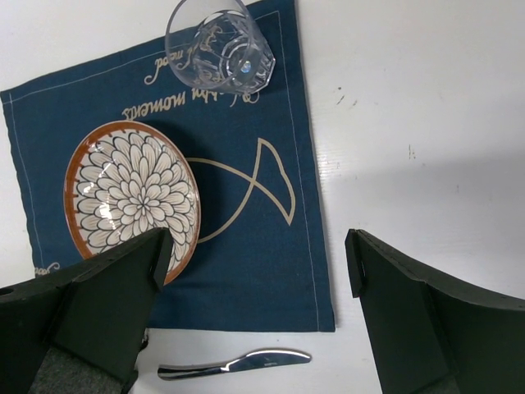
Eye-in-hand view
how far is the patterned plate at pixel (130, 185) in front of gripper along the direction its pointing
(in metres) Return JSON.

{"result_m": 0.193}

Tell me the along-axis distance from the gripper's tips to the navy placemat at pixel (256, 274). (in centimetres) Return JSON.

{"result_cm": 8.9}

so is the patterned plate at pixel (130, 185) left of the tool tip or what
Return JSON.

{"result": true}

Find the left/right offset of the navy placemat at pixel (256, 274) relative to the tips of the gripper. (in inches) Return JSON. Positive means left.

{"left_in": 0.4}

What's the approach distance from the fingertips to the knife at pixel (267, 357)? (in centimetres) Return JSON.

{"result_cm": 1.7}

